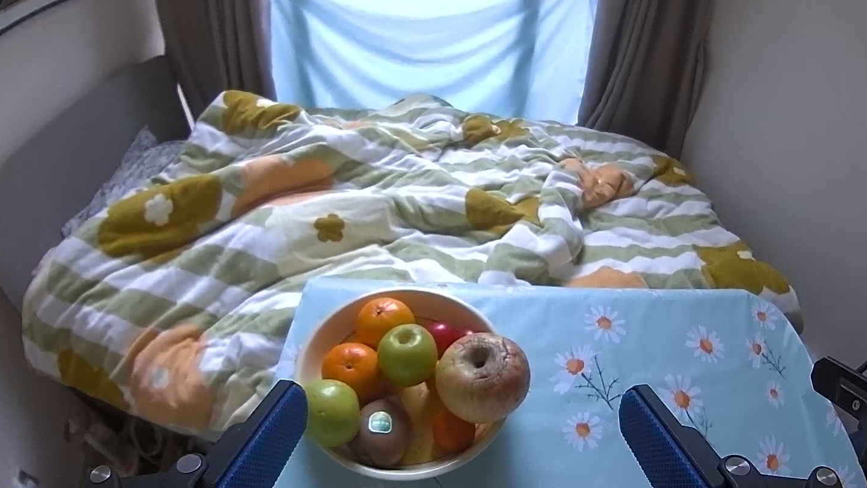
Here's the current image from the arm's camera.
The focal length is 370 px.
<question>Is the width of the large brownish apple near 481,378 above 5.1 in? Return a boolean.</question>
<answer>False</answer>
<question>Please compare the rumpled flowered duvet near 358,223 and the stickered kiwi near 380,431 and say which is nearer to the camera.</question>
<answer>The stickered kiwi</answer>
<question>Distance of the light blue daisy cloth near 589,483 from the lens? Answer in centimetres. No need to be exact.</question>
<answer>29 cm</answer>
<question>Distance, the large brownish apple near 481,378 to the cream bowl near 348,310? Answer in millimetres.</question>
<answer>174 mm</answer>
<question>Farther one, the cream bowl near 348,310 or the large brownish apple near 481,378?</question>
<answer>The cream bowl</answer>
